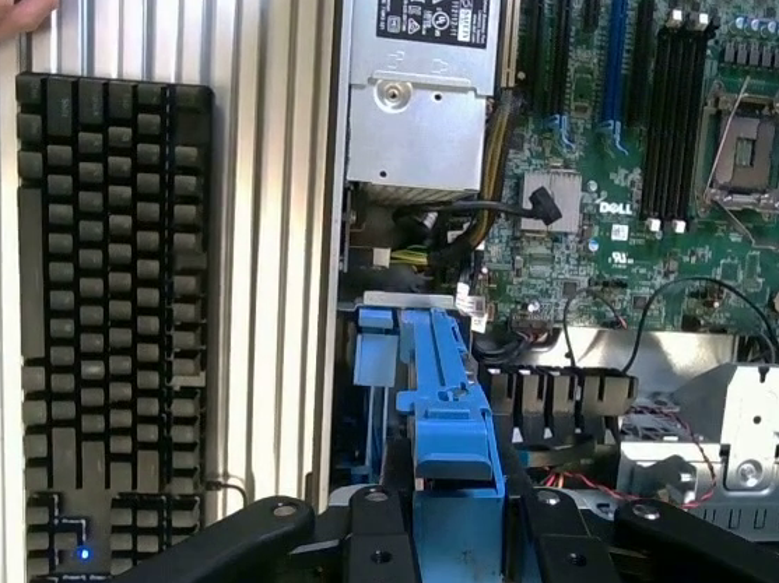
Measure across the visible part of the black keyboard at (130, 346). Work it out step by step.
Physical size ≈ 12.2 cm
Opposite edges: (23, 346), (204, 346)
Apparent size = 204 - 23 = 181 px
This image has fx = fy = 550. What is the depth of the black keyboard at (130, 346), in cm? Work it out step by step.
Depth = focal length * physical size / apparent size = 550 * 12.2 / 181 = 37.1 cm
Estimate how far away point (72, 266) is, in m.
0.368
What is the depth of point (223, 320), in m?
0.417
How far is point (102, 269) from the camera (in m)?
0.372
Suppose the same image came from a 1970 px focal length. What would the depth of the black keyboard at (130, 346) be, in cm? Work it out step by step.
Depth = focal length * physical size / apparent size = 1970 * 12.2 / 181 = 132.8 cm
